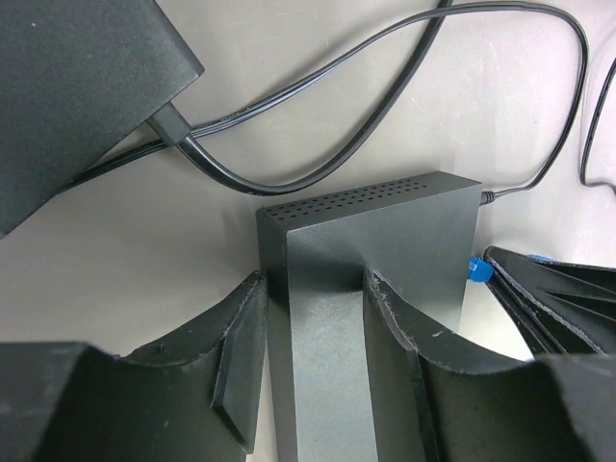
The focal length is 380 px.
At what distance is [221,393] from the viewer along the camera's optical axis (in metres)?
0.071

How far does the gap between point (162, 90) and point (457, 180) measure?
13.3 centimetres

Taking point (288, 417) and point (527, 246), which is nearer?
point (288, 417)

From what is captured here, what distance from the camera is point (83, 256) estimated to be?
114 mm

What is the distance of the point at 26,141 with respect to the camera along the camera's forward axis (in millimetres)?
69

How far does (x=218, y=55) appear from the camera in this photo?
0.370 feet

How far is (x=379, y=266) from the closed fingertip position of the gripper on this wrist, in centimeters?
2.6

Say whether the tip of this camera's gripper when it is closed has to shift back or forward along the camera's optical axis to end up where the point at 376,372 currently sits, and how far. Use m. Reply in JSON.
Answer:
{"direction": "back", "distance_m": 0.047}

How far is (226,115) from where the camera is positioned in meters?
0.121

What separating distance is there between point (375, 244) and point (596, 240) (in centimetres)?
27.6

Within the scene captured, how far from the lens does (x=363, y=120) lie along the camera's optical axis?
0.489ft

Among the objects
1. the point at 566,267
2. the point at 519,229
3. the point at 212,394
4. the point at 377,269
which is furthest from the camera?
the point at 519,229

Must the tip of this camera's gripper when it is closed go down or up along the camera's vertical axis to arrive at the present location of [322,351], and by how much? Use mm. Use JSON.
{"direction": "down", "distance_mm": 28}

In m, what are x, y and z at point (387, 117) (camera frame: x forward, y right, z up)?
(0.156, 0.031, 0.047)

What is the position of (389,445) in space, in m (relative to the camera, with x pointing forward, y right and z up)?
(0.085, 0.017, -0.049)

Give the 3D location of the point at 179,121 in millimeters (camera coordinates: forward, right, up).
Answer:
(97, -35, 29)

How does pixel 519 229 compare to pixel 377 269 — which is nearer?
pixel 377 269

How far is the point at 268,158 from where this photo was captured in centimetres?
13.4

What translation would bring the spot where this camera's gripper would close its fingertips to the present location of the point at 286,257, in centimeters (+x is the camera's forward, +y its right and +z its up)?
(-2.5, -1.0, 1.1)

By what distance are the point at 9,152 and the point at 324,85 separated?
0.321 feet

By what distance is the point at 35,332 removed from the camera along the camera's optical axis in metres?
0.114

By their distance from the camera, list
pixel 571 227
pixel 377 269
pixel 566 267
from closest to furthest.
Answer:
pixel 377 269 → pixel 566 267 → pixel 571 227

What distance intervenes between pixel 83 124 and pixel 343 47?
0.308 feet

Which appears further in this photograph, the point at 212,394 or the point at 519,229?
the point at 519,229

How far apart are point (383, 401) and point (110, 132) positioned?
0.087 m

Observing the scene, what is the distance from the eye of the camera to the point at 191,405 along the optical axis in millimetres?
57

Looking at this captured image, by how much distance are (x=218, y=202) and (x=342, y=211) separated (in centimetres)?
4.4
